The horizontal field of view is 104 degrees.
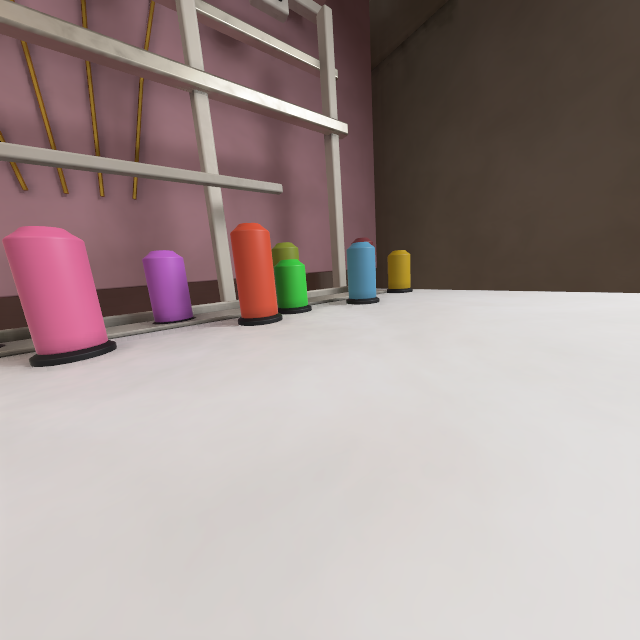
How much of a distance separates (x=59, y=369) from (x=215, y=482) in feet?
1.282

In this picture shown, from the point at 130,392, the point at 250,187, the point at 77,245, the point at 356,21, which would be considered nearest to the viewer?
the point at 130,392

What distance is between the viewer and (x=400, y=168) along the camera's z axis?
2.708m

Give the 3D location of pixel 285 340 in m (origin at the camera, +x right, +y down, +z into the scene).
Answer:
(-0.059, 0.035, 0.430)

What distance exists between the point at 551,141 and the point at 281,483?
8.746 ft

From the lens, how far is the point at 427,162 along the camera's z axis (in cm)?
246.6

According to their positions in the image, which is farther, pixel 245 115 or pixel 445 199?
pixel 445 199

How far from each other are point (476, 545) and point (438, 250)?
9.166ft

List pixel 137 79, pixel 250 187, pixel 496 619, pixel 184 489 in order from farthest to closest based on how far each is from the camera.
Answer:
pixel 137 79 > pixel 250 187 > pixel 184 489 > pixel 496 619

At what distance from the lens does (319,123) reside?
1.211m

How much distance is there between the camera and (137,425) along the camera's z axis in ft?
0.672

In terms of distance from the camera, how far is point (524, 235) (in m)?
1.961

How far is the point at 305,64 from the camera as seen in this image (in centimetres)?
123.1

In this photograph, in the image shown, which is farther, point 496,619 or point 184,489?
point 184,489

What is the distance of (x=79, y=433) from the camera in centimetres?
20.0

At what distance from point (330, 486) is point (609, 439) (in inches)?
6.76

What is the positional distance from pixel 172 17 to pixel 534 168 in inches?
94.22

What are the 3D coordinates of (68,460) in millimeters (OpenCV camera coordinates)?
(-170, 95, 169)

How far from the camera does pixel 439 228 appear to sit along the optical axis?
248.2 cm

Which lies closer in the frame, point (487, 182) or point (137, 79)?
point (137, 79)

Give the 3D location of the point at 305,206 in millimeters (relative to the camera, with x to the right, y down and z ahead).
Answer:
(-99, -772, 1701)

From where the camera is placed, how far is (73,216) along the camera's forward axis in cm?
105.9

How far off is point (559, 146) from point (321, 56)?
171.7cm
